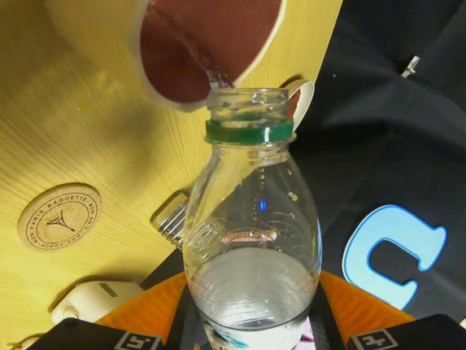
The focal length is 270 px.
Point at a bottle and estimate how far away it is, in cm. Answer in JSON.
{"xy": [250, 226], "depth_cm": 9.2}
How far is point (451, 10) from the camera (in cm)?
56.6
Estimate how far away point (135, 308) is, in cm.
9.2
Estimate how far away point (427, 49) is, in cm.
73.2
